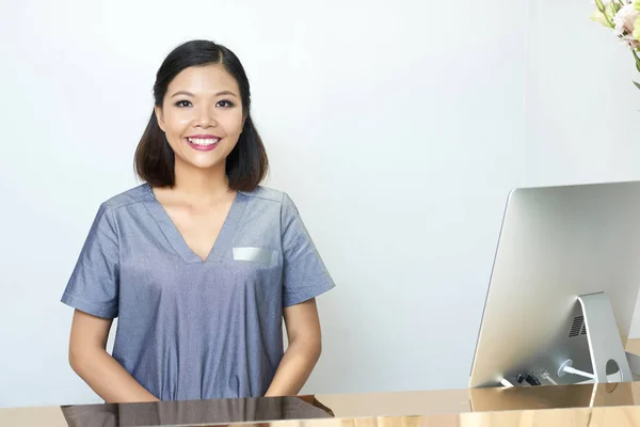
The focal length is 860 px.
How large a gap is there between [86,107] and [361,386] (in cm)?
138

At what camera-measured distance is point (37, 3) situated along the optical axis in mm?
2807

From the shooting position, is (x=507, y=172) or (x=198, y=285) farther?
(x=507, y=172)

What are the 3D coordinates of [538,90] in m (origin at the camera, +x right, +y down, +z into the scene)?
(0.79, -0.45, 3.09)

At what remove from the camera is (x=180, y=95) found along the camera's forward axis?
2059 millimetres

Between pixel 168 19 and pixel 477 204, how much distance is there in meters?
1.29

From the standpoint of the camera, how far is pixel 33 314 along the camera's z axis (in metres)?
2.88

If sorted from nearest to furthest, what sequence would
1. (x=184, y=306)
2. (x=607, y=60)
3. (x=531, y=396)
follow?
(x=531, y=396), (x=184, y=306), (x=607, y=60)

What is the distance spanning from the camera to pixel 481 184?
10.4ft

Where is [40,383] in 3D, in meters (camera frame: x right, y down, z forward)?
(-0.95, 0.58, 2.90)

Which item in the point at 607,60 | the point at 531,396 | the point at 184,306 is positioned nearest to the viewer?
the point at 531,396

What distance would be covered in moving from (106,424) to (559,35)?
2.40 meters

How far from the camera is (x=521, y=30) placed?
124 inches

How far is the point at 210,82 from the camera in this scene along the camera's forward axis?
2.06 meters

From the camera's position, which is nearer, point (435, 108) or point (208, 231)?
point (208, 231)

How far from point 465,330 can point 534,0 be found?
1.24m

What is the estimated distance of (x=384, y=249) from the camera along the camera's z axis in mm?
3105

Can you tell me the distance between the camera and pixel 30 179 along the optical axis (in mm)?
2838

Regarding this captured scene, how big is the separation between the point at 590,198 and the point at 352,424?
2.05 ft

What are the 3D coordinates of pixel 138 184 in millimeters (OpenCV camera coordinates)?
(-618, -100, 2908)

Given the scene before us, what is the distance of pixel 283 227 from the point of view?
2154 millimetres

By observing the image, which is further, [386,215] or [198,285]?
[386,215]

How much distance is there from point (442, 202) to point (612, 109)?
715 millimetres
